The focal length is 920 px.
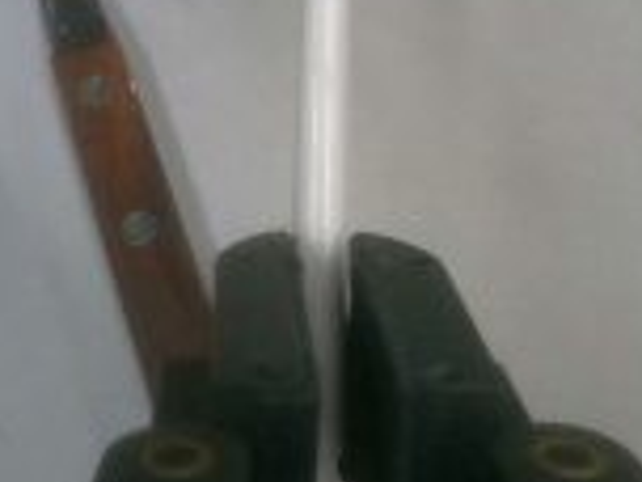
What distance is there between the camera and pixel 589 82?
6.91 inches

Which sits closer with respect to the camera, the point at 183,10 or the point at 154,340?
the point at 154,340

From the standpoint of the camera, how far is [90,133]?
0.16 metres

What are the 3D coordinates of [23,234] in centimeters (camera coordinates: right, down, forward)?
(-5.6, -0.1, 16.8)

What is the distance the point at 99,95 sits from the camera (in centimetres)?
16.2

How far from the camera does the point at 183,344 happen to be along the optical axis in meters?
0.15

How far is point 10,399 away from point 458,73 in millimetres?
102

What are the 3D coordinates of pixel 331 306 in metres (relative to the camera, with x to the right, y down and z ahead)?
(0.001, 0.007, 0.094)

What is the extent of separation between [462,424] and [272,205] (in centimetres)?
10.7

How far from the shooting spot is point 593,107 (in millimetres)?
175

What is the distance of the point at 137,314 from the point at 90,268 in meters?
0.02

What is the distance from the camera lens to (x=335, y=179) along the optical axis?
3.76 inches

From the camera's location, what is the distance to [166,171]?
0.17 metres

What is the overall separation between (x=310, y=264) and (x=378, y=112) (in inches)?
3.32

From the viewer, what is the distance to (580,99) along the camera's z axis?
6.89 inches
